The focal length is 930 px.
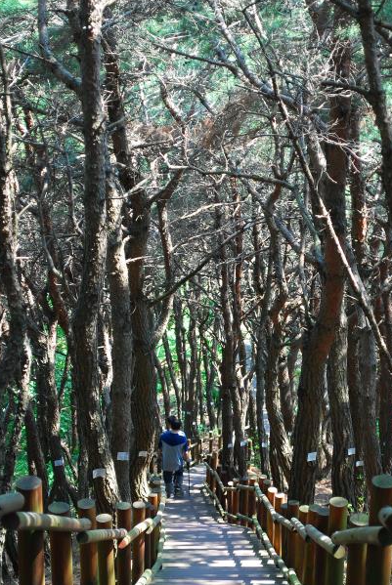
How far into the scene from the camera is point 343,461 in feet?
52.0

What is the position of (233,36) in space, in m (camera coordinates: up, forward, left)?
(3.50, 12.76, -0.51)

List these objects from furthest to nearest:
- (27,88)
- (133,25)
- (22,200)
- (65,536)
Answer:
(22,200) > (27,88) > (133,25) > (65,536)

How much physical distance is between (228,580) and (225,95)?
9115 millimetres

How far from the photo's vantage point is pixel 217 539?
15.8 metres

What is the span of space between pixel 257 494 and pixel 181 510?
8581 mm

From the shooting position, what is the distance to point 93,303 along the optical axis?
968 cm

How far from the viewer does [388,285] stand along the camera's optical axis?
1639cm

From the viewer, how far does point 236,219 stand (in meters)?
17.5

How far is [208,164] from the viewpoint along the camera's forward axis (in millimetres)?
17337

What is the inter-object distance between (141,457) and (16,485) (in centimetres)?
1227

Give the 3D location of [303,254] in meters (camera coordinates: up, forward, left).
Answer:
(0.52, 12.71, -1.47)

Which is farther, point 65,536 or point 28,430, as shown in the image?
point 28,430

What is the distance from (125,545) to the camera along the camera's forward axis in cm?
740

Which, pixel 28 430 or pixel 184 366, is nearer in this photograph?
pixel 28 430

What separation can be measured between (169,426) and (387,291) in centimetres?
634

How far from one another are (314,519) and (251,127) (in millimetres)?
10176

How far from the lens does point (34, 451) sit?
19.4 m

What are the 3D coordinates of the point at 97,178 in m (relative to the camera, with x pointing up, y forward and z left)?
(1.18, 9.66, 1.02)

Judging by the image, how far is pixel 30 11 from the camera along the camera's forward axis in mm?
13739

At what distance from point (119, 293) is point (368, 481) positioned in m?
5.09

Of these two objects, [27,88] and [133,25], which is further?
[27,88]

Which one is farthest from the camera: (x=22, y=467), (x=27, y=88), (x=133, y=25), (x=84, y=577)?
(x=22, y=467)
